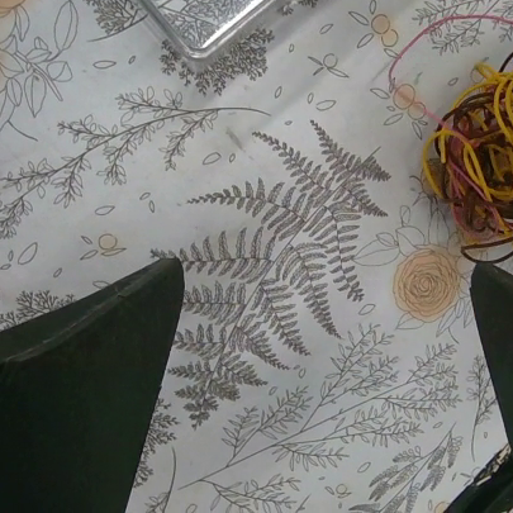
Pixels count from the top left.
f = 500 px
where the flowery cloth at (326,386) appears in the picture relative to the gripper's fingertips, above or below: below
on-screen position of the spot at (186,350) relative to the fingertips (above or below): below
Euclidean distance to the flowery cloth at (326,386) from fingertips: 5in
